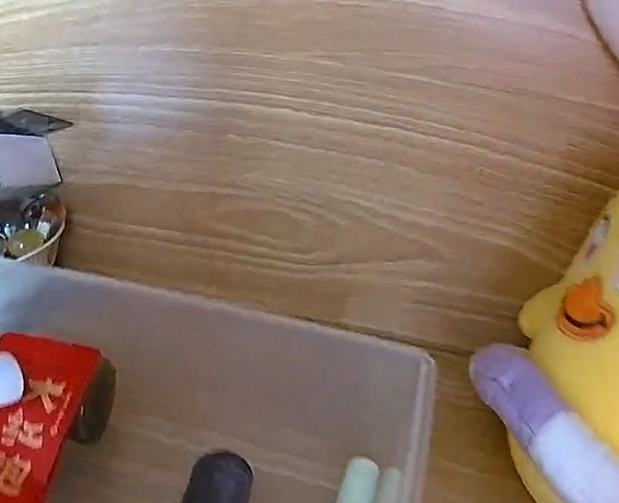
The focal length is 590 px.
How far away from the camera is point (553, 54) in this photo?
280mm

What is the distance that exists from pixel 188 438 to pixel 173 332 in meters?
0.056

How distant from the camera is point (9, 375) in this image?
208 mm

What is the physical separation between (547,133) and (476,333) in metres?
0.133

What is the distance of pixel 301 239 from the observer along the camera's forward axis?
0.353 metres

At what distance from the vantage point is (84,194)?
0.364 metres

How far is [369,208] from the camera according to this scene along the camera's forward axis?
0.338 meters

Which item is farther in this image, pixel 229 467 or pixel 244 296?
pixel 244 296

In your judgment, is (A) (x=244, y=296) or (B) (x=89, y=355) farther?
(A) (x=244, y=296)

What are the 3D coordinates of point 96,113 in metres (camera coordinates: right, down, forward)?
(-0.127, -0.091, 0.342)

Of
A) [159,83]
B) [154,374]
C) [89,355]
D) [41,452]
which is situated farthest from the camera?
[159,83]

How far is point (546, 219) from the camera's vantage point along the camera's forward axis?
0.318 metres

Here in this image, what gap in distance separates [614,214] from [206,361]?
0.195 m

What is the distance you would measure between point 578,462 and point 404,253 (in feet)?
0.594

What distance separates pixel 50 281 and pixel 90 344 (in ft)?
0.118

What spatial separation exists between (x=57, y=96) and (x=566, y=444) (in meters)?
0.335

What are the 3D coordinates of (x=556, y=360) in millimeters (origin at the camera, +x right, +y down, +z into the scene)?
(104, 40, 226)

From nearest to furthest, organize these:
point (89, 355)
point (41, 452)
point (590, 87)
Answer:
1. point (41, 452)
2. point (89, 355)
3. point (590, 87)

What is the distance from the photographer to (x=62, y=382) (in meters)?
0.225

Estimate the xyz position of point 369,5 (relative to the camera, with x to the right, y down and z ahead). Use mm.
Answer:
(35, -131, 290)

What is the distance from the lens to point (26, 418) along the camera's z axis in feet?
0.691

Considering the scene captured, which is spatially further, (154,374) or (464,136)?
(464,136)

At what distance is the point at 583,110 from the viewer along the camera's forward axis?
0.945 feet
